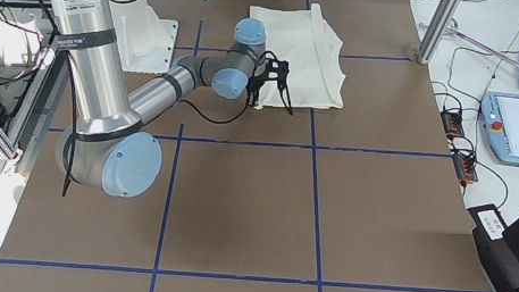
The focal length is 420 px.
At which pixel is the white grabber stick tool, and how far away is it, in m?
(452, 26), 1.666 m
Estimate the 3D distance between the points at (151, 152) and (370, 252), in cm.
62.8
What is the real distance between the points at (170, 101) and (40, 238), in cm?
48.8
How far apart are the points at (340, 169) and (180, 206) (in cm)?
46.0
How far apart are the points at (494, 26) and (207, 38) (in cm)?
118.1
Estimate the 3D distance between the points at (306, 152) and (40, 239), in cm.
75.2
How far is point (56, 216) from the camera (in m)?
1.10
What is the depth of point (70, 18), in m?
0.63
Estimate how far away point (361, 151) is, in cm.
122.4
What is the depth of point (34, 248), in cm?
105.0
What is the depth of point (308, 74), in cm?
139.5
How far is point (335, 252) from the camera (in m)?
1.05
